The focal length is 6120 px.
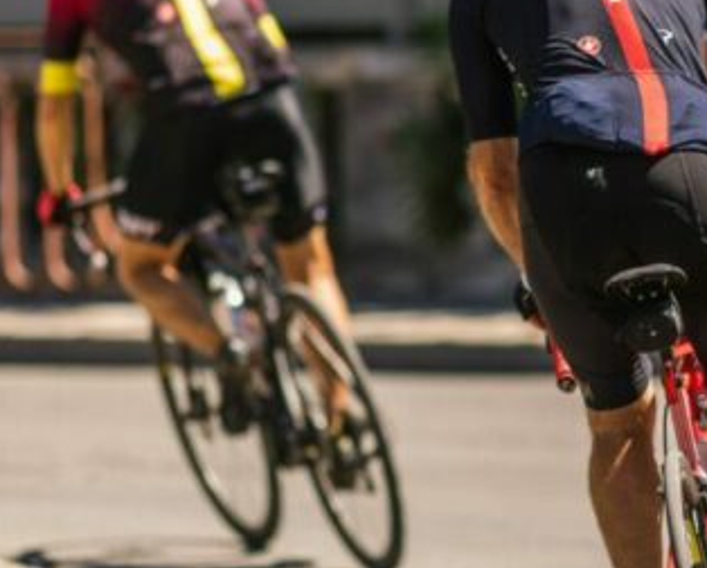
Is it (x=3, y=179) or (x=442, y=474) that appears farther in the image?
(x=3, y=179)

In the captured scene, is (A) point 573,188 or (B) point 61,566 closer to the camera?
(A) point 573,188

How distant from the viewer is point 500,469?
19179mm

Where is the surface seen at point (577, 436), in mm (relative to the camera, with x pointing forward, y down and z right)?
(20488, 509, 750)

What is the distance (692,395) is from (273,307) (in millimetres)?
5441

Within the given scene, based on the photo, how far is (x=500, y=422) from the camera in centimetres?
2120

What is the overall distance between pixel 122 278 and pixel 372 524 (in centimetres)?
129

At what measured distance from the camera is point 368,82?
89.4 feet

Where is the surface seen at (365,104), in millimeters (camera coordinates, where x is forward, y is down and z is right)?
(27331, -799, 55)

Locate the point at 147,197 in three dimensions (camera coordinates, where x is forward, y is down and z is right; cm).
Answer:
(1672, -24, -56)

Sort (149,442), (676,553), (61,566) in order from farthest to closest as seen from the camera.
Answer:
(149,442) > (61,566) > (676,553)

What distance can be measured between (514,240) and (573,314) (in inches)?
8.2

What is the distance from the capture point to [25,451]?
20406 millimetres

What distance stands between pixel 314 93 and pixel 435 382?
441 cm

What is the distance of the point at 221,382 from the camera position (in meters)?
16.7

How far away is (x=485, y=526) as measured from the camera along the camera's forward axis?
1731 centimetres

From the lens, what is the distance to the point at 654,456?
11071 mm

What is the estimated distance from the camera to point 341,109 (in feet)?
90.2

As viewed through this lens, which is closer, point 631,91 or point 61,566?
point 631,91

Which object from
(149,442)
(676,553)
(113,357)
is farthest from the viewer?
(113,357)

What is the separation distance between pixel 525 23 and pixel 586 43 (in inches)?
4.6

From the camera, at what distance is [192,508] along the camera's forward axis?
60.2ft

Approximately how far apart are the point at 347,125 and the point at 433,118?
0.63 meters
